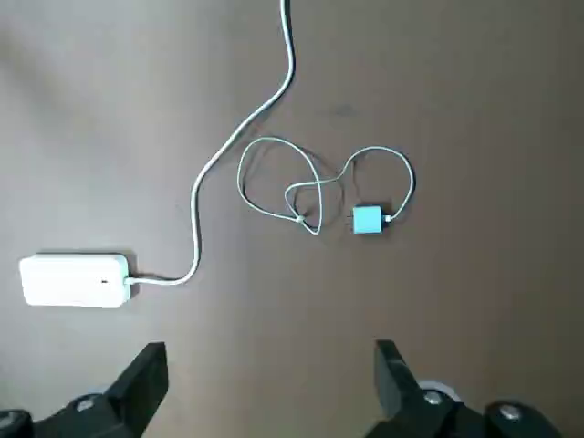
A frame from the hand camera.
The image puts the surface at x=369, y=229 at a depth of 56.7cm.
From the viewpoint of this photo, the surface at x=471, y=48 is 53.2cm away.
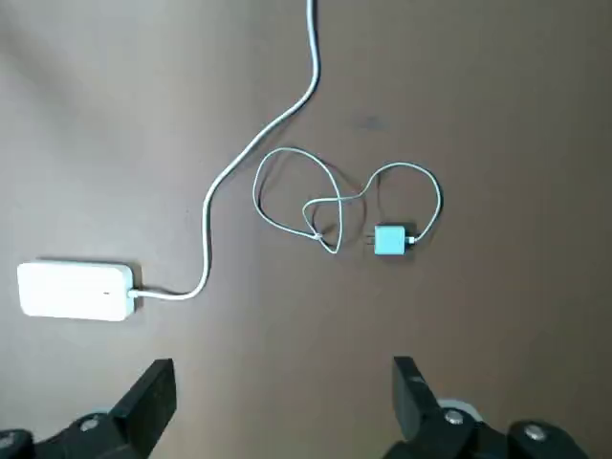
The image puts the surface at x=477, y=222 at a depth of 56.4cm.
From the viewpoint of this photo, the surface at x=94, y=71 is 56.4cm away.
